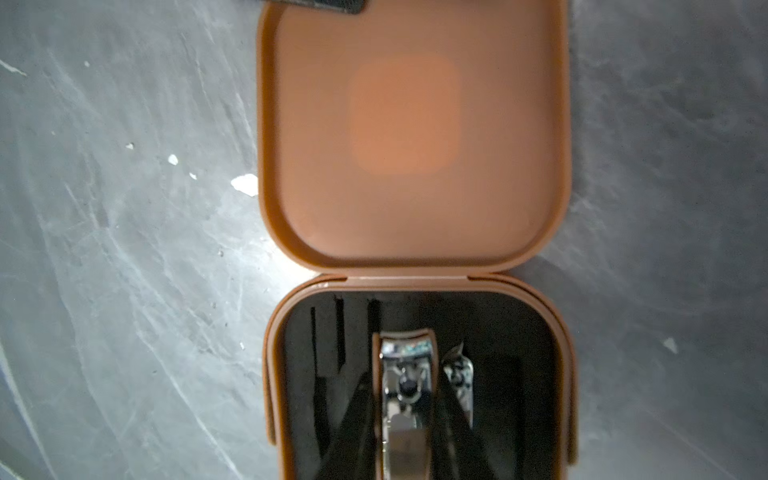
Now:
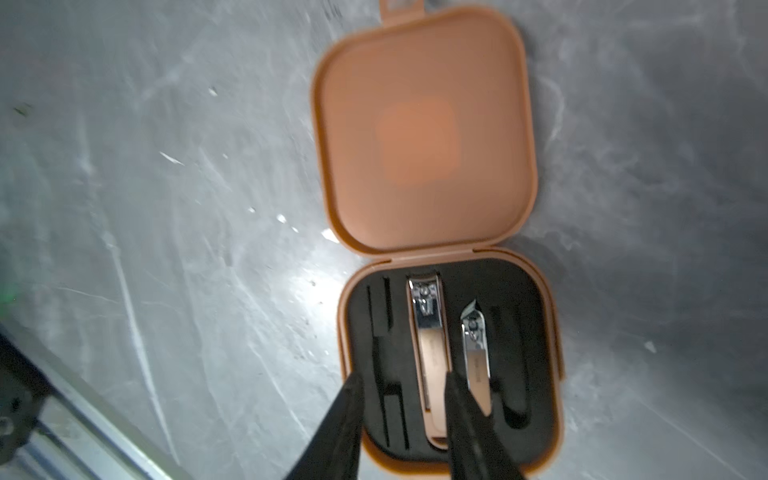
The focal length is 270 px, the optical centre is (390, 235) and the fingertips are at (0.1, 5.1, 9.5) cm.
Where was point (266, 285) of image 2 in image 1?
[156, 254]
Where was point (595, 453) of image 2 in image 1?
[587, 474]
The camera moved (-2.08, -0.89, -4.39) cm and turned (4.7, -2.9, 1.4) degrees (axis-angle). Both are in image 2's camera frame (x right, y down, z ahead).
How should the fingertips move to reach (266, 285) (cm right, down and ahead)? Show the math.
Match in image 1: (156, 254)
Lens distortion: small
Without the rotation = (156, 254) rotated by (-4.7, 2.9, -1.4) degrees = (178, 281)
Disparity in x = 178 - 266 = -88 px
Pixels from centre = 178 - 390 = -212 px
Depth = (focal length · move right - pixels from centre · move ahead) / disparity = (270 · (-2.08) - (-212) · (-4.39)) / (-88) = (-561.6 - 930.68) / (-88) = -1492.28 / (-88) = 17.0 cm
Right of the camera ≈ -7.8 cm
Down from the camera ≈ 2.9 cm
From the fingertips = (right, down, depth) - fingertips = (-7.8, 2.9, 17.0) - (0.1, 5.1, 9.5) = (-7.9, -2.2, 7.5) cm
Between the fingers? no
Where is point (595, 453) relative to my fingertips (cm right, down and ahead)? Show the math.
Match in image 1: (587, 474)
Lens distortion: small
Without the rotation = (587, 474) rotated by (-4.7, 2.9, -1.4) degrees = (634, 523)
Disparity in y = 523 - 453 = 70 px
Pixels from centre = 523 - 235 = 288 px
Depth = (focal length · move down - pixels from centre · move ahead) / disparity = (270 · (-0.89) - 288 · (-4.39)) / 70 = (-240.3 - (-1264.32)) / 70 = 1024.02 / 70 = 14.6 cm
Right of the camera ≈ 11.1 cm
Down from the camera ≈ 11.0 cm
From the fingertips = (right, down, depth) - fingertips = (11.1, 11.0, 14.6) - (0.1, 5.1, 9.5) = (11.0, 5.9, 5.1) cm
Between the fingers? no
